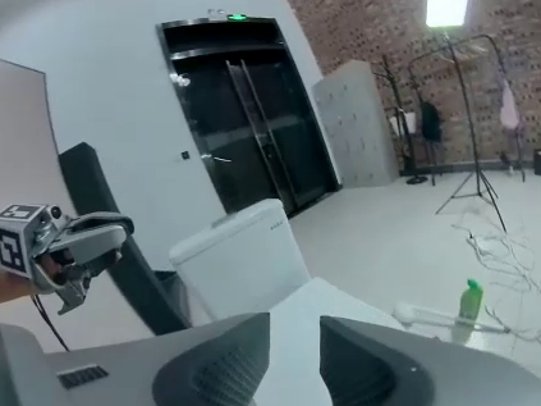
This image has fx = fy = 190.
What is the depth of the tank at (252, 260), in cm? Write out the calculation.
True size ≈ 34.6 cm
Opposite edges: (190, 288), (296, 241)
Apparent size = √((296 − 190)² + (288 − 241)²) = 116 px
Distance = focal length × true size ÷ apparent size = 190 × 34.6 ÷ 116 = 56.7 cm
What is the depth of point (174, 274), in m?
2.01
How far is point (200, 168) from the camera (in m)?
2.14
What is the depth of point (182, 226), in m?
2.08
